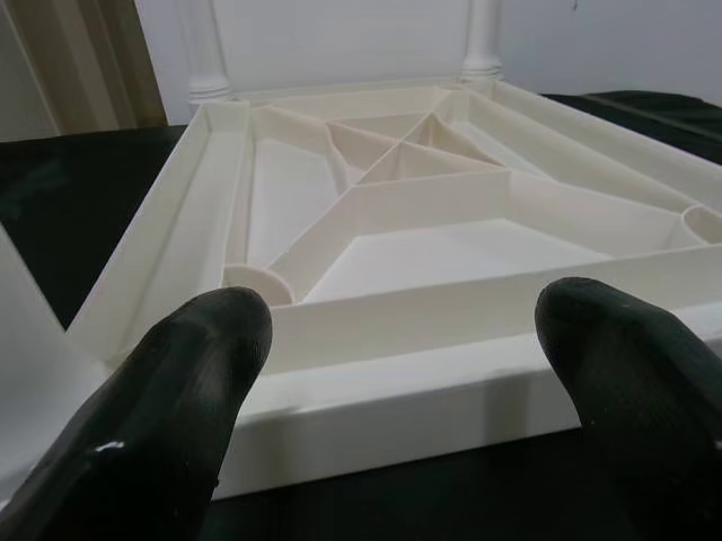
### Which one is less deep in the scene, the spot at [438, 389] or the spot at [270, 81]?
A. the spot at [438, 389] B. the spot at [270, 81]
A. the spot at [438, 389]

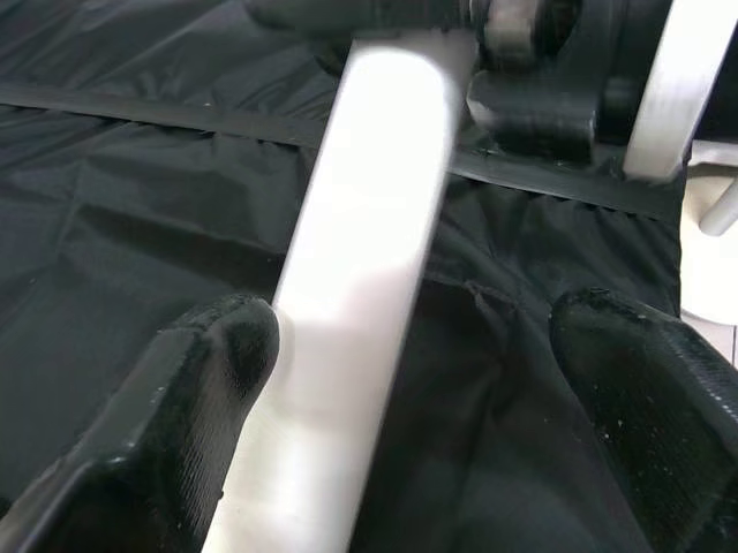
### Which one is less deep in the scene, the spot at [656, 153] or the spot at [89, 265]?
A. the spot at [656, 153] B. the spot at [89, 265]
A. the spot at [656, 153]

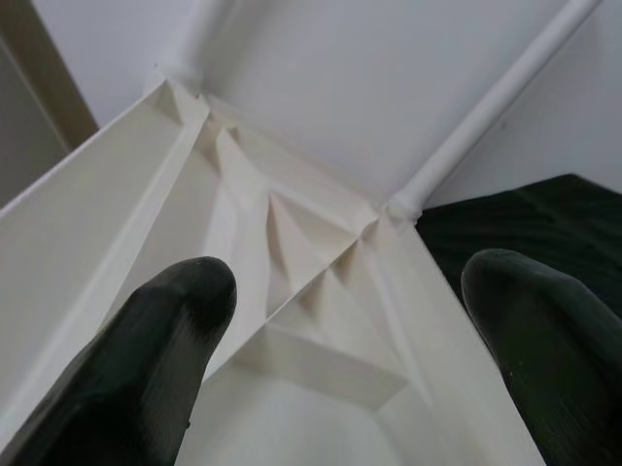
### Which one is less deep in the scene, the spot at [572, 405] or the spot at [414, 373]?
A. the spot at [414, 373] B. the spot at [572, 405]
B. the spot at [572, 405]

